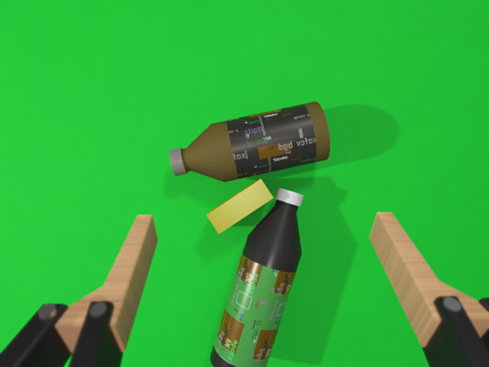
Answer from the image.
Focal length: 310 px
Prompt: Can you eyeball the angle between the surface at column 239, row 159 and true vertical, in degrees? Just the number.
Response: 64

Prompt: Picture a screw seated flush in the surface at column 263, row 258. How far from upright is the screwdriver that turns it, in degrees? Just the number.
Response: 21

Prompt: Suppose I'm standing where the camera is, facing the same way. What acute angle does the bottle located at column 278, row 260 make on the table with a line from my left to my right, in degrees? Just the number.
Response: 73

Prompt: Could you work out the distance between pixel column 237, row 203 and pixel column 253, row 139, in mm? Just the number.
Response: 68

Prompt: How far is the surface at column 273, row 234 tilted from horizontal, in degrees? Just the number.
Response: 30

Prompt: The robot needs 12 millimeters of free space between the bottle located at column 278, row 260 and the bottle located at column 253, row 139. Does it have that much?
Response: yes

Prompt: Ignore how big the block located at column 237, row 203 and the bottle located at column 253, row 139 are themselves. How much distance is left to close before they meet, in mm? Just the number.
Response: 5

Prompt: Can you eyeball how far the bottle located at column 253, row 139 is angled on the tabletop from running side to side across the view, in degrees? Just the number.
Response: 12

